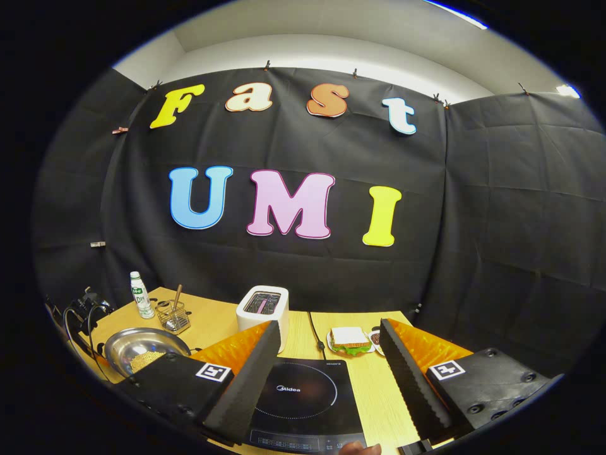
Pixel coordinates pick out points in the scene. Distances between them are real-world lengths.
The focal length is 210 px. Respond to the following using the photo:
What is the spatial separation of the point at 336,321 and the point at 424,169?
37.18 inches

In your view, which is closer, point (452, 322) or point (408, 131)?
point (452, 322)

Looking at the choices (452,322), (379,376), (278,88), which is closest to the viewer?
(379,376)

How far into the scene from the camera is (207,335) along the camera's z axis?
53.9 centimetres

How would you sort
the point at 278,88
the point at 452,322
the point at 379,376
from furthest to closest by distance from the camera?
1. the point at 278,88
2. the point at 452,322
3. the point at 379,376

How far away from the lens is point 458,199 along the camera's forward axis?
0.83 meters

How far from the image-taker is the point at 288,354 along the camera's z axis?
0.49 metres

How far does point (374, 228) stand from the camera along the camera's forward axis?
912mm

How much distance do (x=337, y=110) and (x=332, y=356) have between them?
1183 mm

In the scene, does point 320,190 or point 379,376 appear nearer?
point 379,376

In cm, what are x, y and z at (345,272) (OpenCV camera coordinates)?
(19.7, 24.0, 92.1)

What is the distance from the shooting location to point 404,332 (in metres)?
0.10

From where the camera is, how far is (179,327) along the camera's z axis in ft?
1.70

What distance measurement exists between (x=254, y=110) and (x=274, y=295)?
0.95 meters

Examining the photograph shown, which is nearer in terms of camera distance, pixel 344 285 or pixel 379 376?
pixel 379 376

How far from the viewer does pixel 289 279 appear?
91.7 cm

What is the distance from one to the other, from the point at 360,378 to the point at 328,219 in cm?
71.7

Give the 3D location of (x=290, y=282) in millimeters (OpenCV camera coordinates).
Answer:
(-64, 289, 917)

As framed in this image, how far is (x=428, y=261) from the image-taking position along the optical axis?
36.71 inches

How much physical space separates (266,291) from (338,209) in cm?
50.5

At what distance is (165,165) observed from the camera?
0.80 metres

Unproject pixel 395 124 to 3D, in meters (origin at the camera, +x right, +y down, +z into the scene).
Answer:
(0.480, -0.646, 0.895)

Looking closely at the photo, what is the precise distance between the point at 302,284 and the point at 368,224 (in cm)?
44.2
